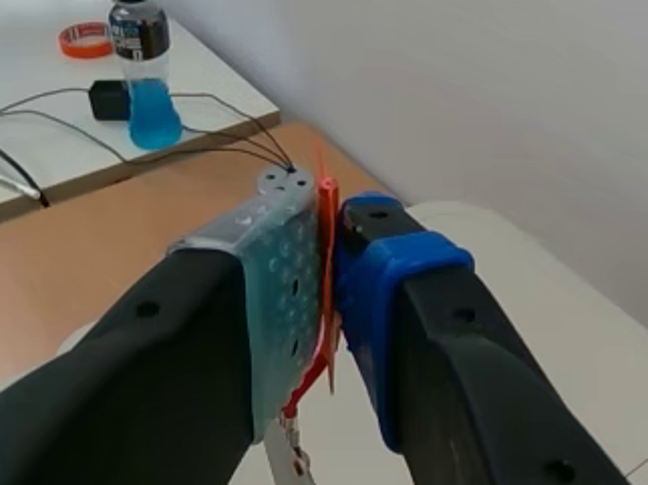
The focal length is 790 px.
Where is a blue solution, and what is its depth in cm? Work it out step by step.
Location: (155, 119)
Edges: (155, 79), (155, 149)
Size in pixels = 149 - 79 = 70 px
True size ≈ 9.4 cm
Distance = focal length × true size / size in pixels = 790 × 9.4 / 70 = 106.1 cm
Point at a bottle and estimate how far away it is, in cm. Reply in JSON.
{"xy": [137, 23], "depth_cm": 93.9}
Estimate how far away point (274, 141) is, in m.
1.092
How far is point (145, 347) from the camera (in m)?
0.082
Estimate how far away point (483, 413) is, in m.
0.072
